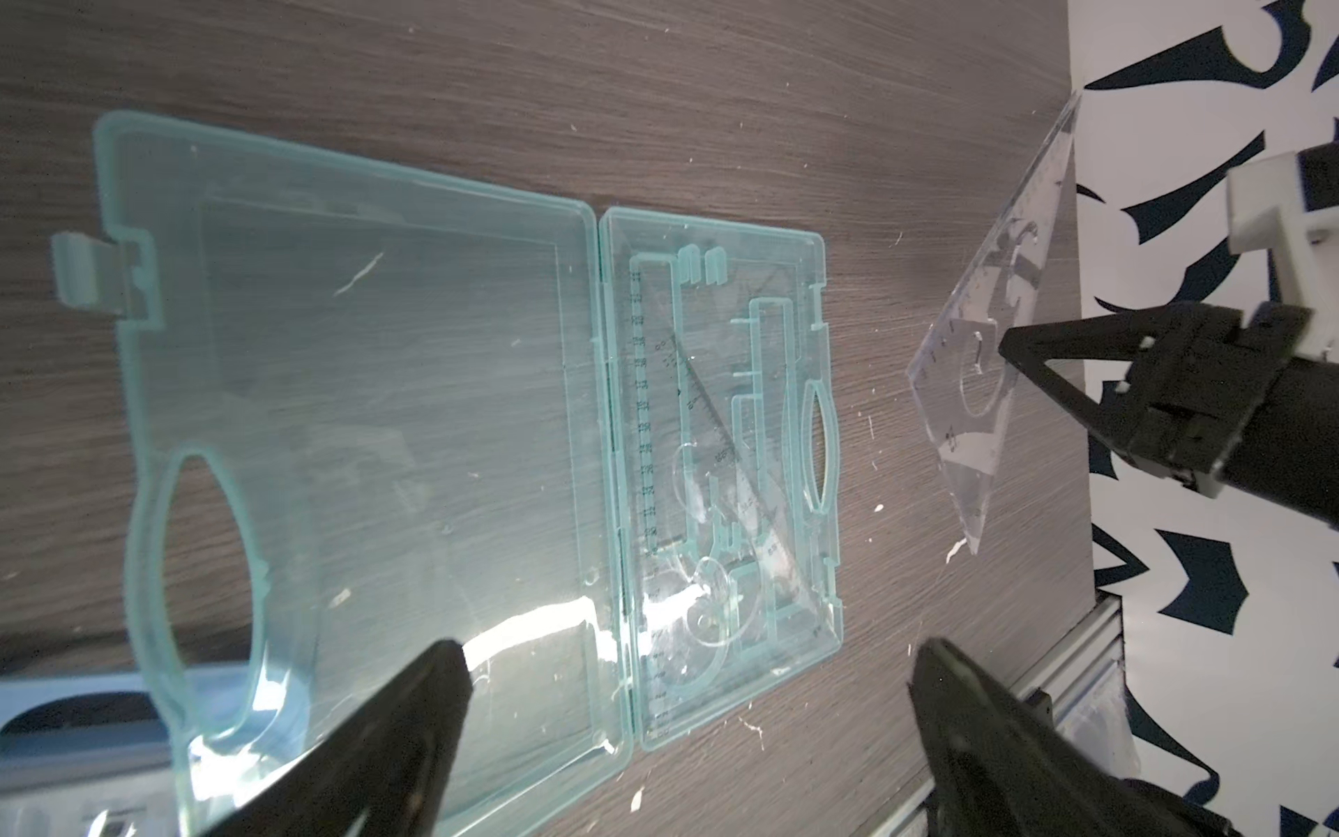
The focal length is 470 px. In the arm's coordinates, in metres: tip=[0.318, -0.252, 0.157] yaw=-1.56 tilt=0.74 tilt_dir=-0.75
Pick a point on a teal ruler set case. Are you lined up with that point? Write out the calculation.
Teal ruler set case: at (499, 405)
Going straight down, the gripper lands at: (515, 537)
Error right in the image ≈ -0.007 m
Error up in the image ≈ 0.055 m
Image right, in the arm's axes = (cos(yaw), sin(yaw)) = (cos(-1.56), sin(-1.56)) = (0.011, -1.000)
Image up, in the arm's axes = (-sin(yaw), cos(yaw)) = (1.000, 0.011)
Move = error right × image right + error up × image up = -0.007 × (0.011, -1.000) + 0.055 × (1.000, 0.011) = (0.055, 0.008) m
Target = tip + move = (0.318, -0.252) + (0.055, 0.008) = (0.373, -0.244) m
Distance to move = √(0.055² + 0.008²) = 0.056 m
Lined up (within 0.02 m)? 0.056 ≥ 0.02, so no
